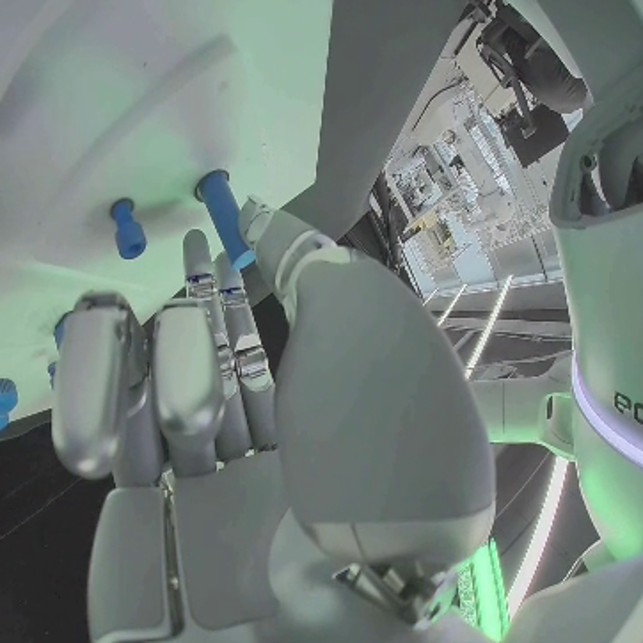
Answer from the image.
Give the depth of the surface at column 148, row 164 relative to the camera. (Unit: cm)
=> approximately 7.5 cm
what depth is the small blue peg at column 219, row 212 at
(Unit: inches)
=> approximately 4.4 in
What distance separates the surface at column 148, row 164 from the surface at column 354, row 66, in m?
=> approximately 0.122 m
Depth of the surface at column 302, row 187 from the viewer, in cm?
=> approximately 21.3 cm
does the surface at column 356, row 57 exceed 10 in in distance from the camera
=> no
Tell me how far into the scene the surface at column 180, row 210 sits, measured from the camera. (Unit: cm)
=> approximately 11.5 cm
